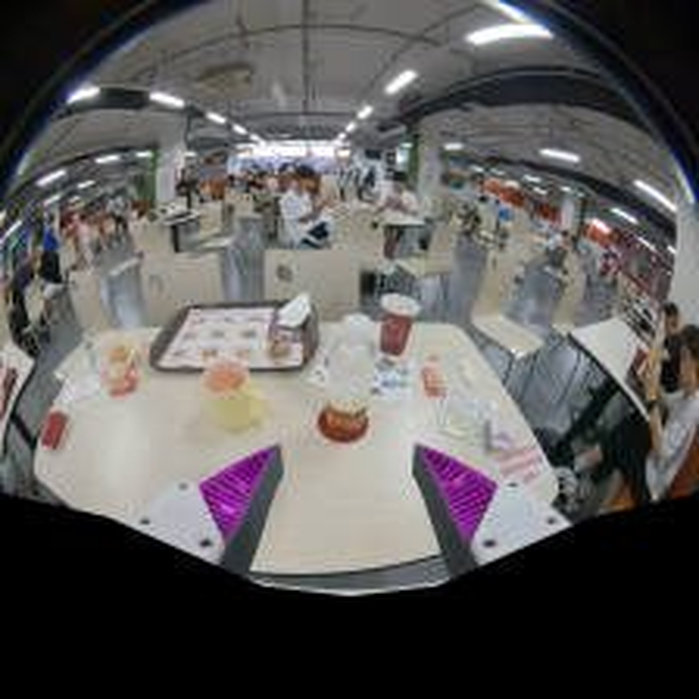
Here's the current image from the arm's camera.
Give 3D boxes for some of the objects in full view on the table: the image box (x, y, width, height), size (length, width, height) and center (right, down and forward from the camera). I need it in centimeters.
1. yellow mug: [203, 362, 65, 69]; [10.6, 9.6, 8.7]; [-20.7, 8.5, 43.7] cm

